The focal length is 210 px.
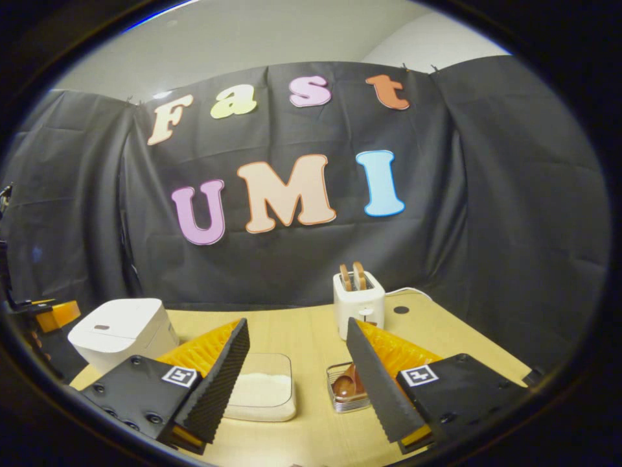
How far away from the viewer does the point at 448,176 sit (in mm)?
806

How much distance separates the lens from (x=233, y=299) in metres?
0.797

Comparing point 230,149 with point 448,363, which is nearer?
point 448,363

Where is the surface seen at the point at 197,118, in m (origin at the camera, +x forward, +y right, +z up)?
(0.718, -0.516, 0.617)

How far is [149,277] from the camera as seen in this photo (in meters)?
0.733

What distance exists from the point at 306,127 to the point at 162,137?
2.301 ft

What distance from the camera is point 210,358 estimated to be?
0.083 m

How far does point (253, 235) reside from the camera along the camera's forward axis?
789 millimetres

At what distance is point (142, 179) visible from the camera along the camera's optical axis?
72.7 centimetres

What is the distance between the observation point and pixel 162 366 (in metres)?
0.058

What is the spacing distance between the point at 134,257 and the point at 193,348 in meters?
0.990

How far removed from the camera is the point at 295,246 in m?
0.807

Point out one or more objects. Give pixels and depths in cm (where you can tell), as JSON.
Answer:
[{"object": "white toaster", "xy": [358, 301], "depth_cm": 47.4}, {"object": "table", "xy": [302, 337], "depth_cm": 54.7}, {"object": "rice cooker", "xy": [122, 331]}, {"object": "chopstick holder", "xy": [345, 392], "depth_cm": 25.3}]

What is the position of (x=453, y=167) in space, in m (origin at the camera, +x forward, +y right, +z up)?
(0.794, 0.705, 0.370)

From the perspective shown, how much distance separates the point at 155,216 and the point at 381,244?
1.014 meters

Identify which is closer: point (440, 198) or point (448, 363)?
point (448, 363)

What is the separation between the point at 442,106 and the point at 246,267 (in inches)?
54.46

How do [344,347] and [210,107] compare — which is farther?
[210,107]
